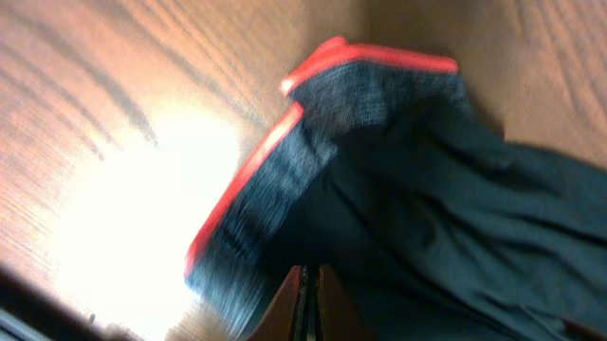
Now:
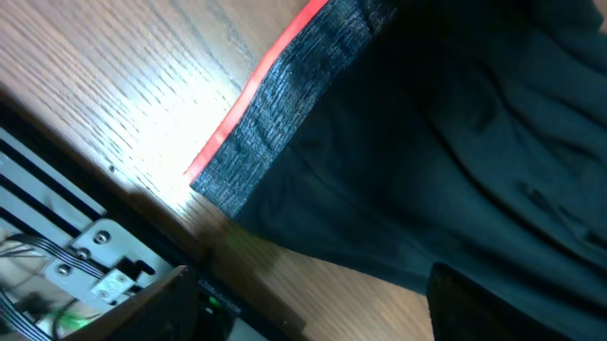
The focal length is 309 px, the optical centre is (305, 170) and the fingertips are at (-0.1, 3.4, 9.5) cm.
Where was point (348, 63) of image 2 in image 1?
[299, 196]
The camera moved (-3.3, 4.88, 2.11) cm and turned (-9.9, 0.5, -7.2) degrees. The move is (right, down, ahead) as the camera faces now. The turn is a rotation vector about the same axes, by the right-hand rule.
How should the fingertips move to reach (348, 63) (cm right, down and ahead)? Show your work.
In image 1: (299, 196)
Lens distortion: small
Without the rotation = (299, 196) rotated by (9.9, -0.5, 7.2) degrees = (296, 141)
Shift in y = 141 - 63 = 78 px
Pixels from centre = 141 - 170 = -29 px
Depth = (focal length * move down - pixels from centre * move ahead) / shift = (309 * 4.88 - (-29) * 2.11) / 78 = (1507.92 - (-61.19)) / 78 = 1569.11 / 78 = 20.1 cm
Right of the camera = (x - centre x) * depth / focal length = (348 - 305) * 20.1 / 309 = 2.8 cm
Down from the camera = (y - centre y) * depth / focal length = (63 - 170) * 20.1 / 309 = -7.0 cm
From the fingertips = (right, down, depth) - fingertips = (2.8, -7.0, 20.1) - (-0.1, 3.4, 9.5) = (2.9, -10.4, 10.6) cm
Between the fingers? no
